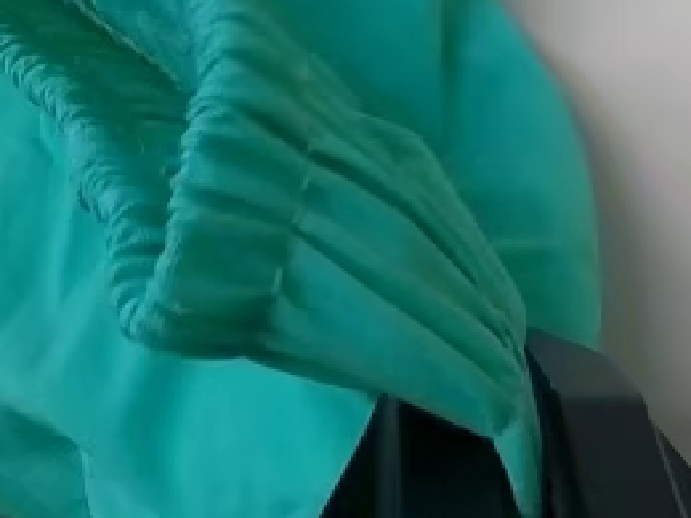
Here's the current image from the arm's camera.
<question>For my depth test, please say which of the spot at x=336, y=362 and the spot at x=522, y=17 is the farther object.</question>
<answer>the spot at x=522, y=17</answer>
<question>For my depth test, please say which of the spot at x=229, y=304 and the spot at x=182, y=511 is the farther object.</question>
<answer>the spot at x=182, y=511</answer>
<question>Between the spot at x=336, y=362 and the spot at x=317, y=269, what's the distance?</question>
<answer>about 0.6 centimetres</answer>
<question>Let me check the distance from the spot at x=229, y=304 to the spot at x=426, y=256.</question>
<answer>about 1.4 centimetres</answer>
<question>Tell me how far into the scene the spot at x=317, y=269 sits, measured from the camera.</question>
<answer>about 6.8 centimetres</answer>
